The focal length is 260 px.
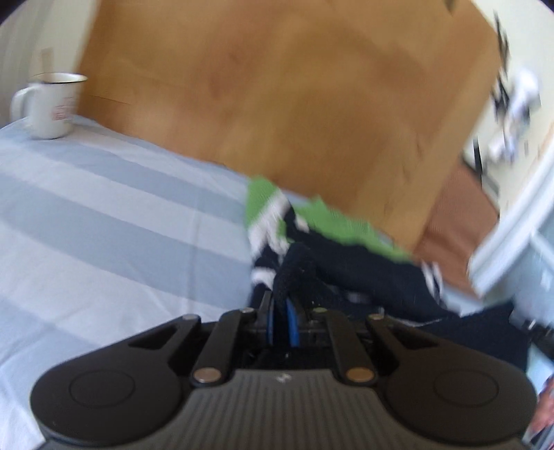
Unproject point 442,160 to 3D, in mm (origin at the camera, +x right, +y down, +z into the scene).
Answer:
(324, -155, 435)

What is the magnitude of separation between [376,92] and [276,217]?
0.936 feet

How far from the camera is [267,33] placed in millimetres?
286

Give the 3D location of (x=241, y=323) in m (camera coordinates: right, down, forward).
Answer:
(-0.016, 0.033, 0.095)

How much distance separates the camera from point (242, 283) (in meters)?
0.214

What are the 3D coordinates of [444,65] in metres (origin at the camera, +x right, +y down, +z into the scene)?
(0.295, -0.314, 0.323)

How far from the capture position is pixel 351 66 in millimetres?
330

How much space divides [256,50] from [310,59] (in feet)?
0.267

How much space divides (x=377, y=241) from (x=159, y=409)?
0.402 m

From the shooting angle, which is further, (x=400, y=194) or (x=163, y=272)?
(x=400, y=194)

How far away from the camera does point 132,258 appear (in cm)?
17.5

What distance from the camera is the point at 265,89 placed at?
1.129 ft

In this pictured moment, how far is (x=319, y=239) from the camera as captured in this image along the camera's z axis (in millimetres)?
304

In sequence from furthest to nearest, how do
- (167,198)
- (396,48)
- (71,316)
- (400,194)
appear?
1. (400,194)
2. (396,48)
3. (167,198)
4. (71,316)

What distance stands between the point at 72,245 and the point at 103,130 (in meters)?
0.260

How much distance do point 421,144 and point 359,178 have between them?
0.478 ft

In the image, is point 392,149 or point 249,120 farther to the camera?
point 392,149

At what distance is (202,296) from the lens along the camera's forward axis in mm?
183

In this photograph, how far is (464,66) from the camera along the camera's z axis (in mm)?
320

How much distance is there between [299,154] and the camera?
0.412 meters

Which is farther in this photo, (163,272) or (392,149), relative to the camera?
(392,149)

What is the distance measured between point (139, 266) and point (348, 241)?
261 mm

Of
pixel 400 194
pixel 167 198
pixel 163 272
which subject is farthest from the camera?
pixel 400 194
